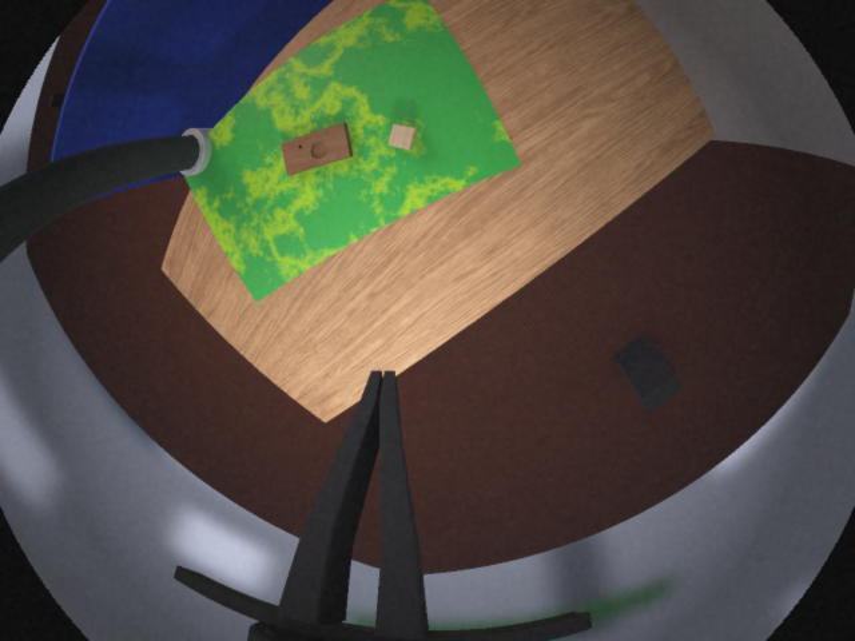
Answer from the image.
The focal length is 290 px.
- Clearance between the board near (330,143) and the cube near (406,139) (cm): 5.8 centimeters
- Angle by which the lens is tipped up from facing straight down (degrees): 30°
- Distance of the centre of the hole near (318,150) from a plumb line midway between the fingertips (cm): 20.3 centimeters
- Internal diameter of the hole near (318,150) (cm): 2.6 centimeters
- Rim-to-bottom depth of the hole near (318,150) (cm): 0.6 centimeters
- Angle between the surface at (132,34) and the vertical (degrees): 0°
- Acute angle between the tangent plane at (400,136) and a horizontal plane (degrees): 0°
